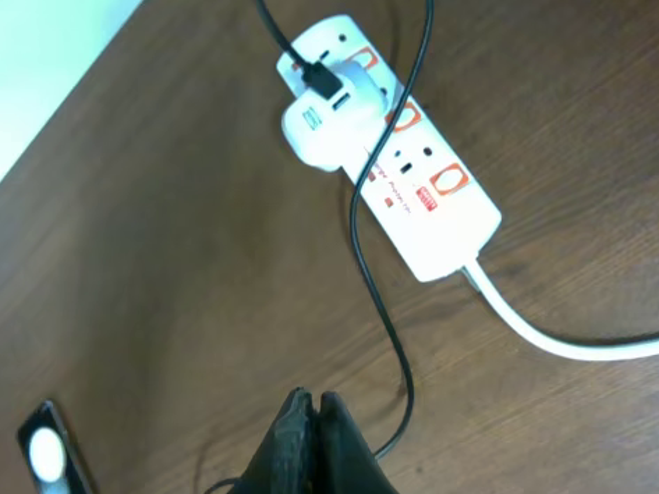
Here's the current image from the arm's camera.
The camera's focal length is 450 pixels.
From the viewpoint of this photo, the point at (45, 430) is 18.8 inches away.
From the viewpoint of this photo, the point at (56, 199) is 19.7 inches away.
The range from the camera to the point at (307, 441) is 2.9 inches.
The point at (454, 451) sits 12.1 inches from the camera.
Out of the point at (52, 262) and the point at (538, 67), the one further from the camera is the point at (52, 262).
Taking depth into account, the point at (538, 67) and the point at (45, 430) are 22.6 inches apart.
